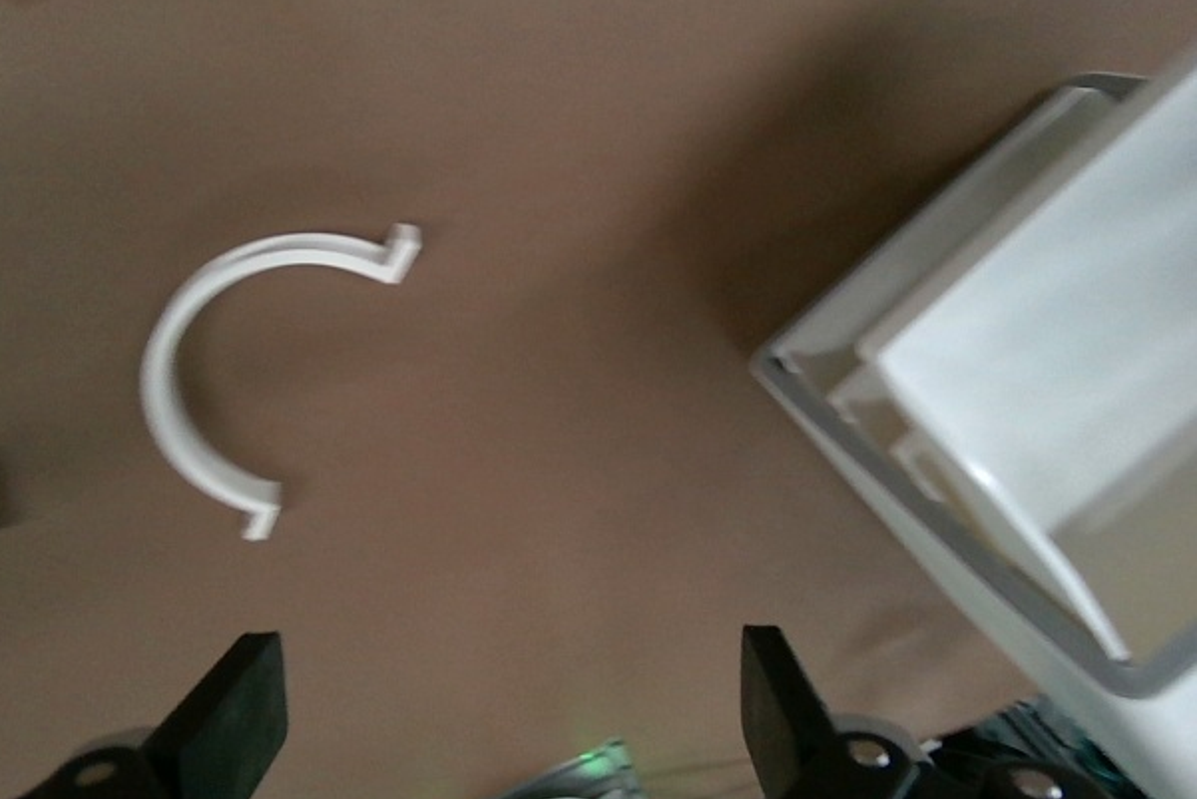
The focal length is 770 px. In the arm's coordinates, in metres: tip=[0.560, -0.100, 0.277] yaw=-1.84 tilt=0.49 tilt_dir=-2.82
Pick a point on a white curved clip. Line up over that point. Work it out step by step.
White curved clip: pixel (381, 262)
Going straight down, the gripper lands at: (390, 235)
Gap right in the picture: about -0.007 m
Gap up in the picture: about -0.011 m
Picture right, in the arm's axes = (cos(yaw), sin(yaw)) = (cos(-1.84), sin(-1.84)) = (-0.266, -0.964)
Picture up, in the arm's axes = (-sin(yaw), cos(yaw)) = (0.964, -0.266)
Move = gap right * picture right + gap up * picture up = -0.007 * (-0.266, -0.964) + (-0.011) * (0.964, -0.266) = (-0.009, 0.010) m
New position = tip + move = (0.560, -0.100) + (-0.009, 0.010) = (0.551, -0.090) m
Length of the move = sqrt((-0.009)^2 + 0.010^2) = 0.013 m
Lined up to begin with (within 0.02 m)? 0.013 < 0.02, so yes
